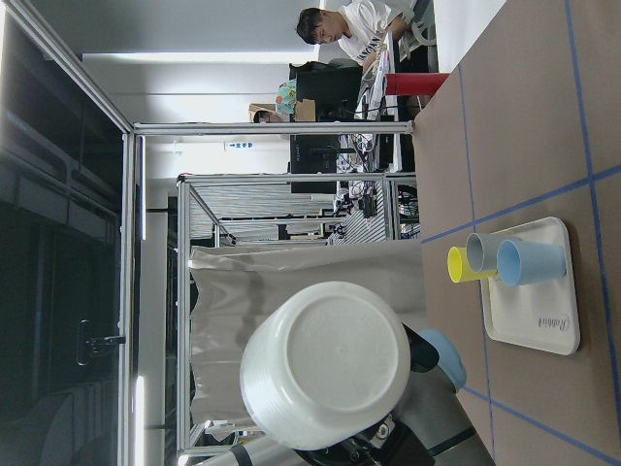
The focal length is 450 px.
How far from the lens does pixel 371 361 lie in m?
0.342

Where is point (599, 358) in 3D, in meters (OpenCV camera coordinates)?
(0.414, 0.183, 0.644)

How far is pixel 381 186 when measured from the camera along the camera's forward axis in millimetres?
2111

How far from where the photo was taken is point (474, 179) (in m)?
1.037

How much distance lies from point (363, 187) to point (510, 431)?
1725 mm

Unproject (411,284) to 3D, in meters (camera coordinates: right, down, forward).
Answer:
(0.450, 0.239, 2.012)

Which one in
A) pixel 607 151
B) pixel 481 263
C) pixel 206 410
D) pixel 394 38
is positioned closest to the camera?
pixel 607 151

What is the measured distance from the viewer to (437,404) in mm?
432

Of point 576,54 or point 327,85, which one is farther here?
point 327,85

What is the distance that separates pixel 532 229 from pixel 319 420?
2.085 feet

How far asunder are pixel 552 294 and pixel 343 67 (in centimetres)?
168.9

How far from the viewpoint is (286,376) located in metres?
0.323

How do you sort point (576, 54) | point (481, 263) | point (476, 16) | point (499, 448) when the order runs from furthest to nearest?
point (476, 16) > point (499, 448) > point (481, 263) > point (576, 54)

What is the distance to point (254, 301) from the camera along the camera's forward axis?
197.8 centimetres

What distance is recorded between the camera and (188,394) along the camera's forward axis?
1901mm

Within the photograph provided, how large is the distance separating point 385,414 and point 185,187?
1886 millimetres

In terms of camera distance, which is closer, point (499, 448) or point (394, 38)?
point (499, 448)

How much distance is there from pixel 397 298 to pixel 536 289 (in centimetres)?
122.5

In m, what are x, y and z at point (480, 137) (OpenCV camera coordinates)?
(0.378, -0.211, 1.003)

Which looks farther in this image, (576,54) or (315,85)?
(315,85)

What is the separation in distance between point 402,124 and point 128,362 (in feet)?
3.667

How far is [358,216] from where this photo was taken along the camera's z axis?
2.655 meters

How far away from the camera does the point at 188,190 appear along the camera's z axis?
208.8cm
